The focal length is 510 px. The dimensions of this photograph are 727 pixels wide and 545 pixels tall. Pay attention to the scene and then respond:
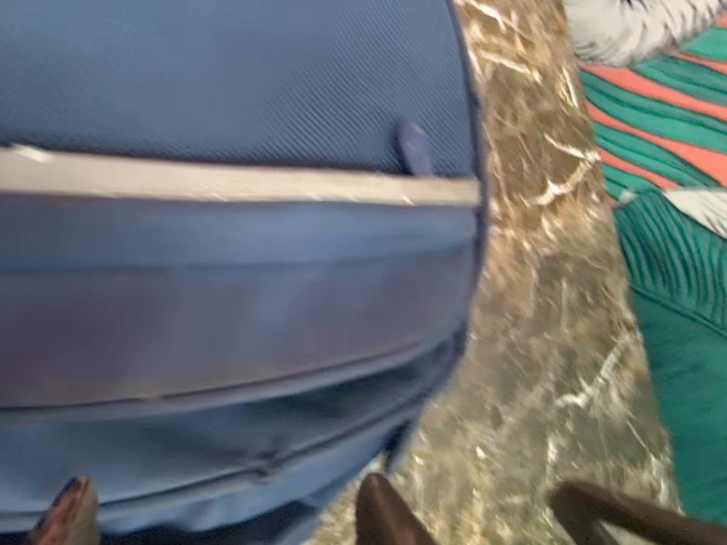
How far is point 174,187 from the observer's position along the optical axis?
125mm

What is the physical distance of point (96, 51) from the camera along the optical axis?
0.114 metres

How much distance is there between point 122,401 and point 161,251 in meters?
0.036

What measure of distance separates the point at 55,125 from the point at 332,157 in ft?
0.281

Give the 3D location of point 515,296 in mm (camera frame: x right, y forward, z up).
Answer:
(113, 457, -15)

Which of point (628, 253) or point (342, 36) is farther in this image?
point (628, 253)

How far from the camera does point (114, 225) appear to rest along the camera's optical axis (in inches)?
4.55

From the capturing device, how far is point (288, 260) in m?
0.150

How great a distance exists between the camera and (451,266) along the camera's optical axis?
203 millimetres

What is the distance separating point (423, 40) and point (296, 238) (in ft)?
0.334

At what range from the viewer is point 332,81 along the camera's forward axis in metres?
0.170

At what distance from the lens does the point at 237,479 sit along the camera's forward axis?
149mm

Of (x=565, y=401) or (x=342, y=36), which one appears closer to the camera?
(x=342, y=36)

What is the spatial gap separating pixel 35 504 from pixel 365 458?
0.117 meters

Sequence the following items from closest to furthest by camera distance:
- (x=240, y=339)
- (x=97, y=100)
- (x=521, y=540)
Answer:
1. (x=97, y=100)
2. (x=240, y=339)
3. (x=521, y=540)

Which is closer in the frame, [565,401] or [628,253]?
[565,401]

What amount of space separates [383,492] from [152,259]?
0.072 m

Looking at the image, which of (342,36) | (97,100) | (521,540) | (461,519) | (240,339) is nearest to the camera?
(97,100)

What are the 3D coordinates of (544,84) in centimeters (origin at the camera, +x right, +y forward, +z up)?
(16.8, 54.8, 17.5)

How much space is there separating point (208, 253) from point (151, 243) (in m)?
0.016

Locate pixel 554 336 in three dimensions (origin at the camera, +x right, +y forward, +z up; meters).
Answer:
(0.151, 0.497, -0.047)

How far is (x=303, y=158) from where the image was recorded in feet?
0.517

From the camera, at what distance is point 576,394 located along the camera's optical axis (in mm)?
513
